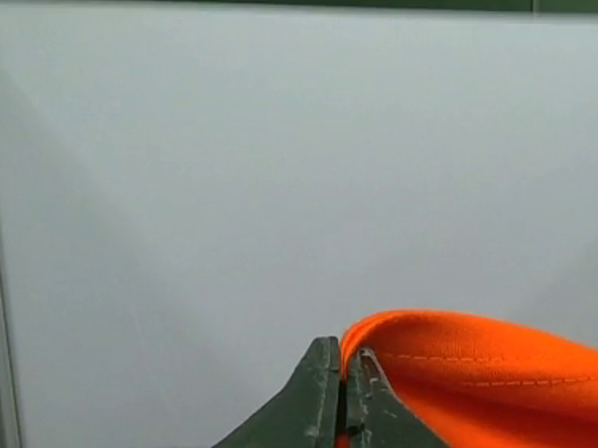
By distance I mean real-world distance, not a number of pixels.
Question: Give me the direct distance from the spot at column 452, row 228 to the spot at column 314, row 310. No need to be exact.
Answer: 21 cm

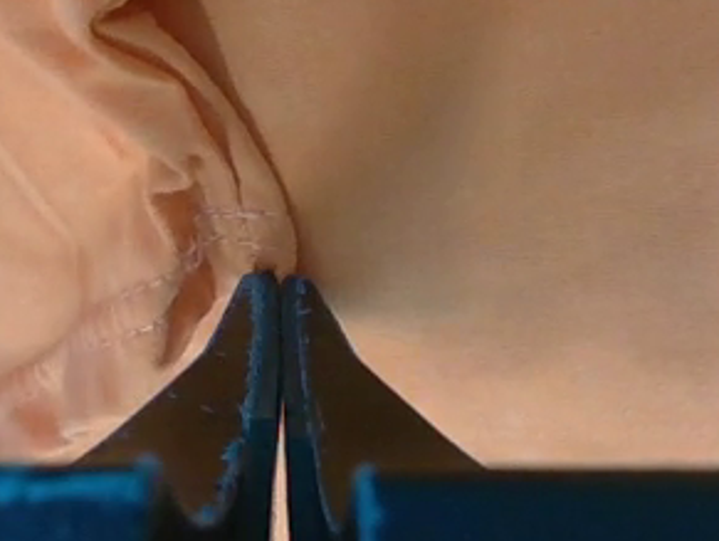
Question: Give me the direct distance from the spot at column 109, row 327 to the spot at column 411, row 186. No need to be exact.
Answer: 6 cm

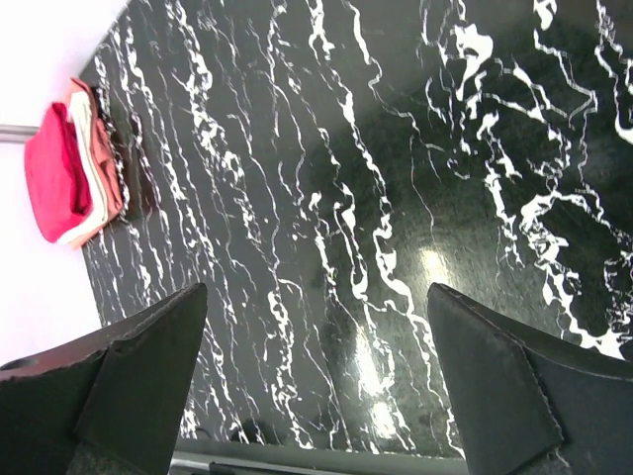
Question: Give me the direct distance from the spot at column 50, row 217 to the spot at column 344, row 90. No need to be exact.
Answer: 61 cm

